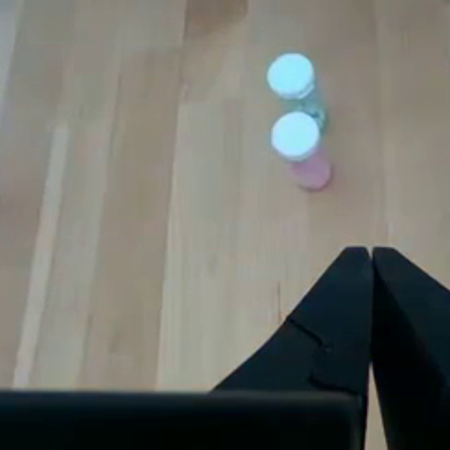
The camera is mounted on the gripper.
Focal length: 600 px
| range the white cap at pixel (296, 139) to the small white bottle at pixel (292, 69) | 4 centimetres |
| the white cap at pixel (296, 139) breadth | 3 centimetres |
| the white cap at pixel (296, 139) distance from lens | 32 centimetres |
